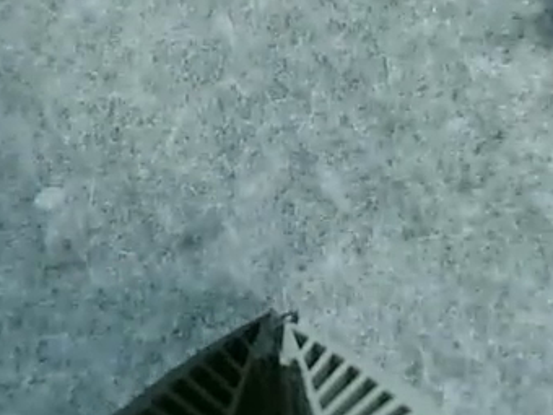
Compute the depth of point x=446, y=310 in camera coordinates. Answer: 13.8 cm
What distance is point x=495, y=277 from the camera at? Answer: 13.8 cm
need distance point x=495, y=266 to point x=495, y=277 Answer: 0.2 cm
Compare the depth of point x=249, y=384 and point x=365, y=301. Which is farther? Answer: point x=365, y=301
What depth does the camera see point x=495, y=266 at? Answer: 13.8 cm
